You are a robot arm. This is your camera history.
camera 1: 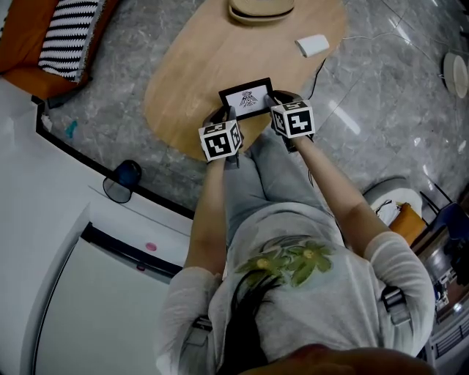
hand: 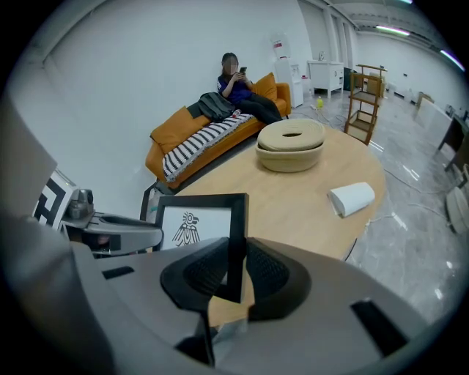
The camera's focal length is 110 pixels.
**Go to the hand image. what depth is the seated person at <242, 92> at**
roughly 1080 mm

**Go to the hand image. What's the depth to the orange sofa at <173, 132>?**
roughly 1071 mm

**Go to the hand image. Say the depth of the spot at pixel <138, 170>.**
roughly 1253 mm

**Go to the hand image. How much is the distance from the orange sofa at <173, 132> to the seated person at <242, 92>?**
roughly 920 mm

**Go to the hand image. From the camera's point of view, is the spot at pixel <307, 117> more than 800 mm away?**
yes

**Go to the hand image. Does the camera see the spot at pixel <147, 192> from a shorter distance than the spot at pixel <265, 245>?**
no

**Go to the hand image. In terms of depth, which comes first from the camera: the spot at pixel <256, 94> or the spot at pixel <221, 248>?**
the spot at pixel <221, 248>

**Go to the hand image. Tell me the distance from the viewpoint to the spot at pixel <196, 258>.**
roughly 64 mm

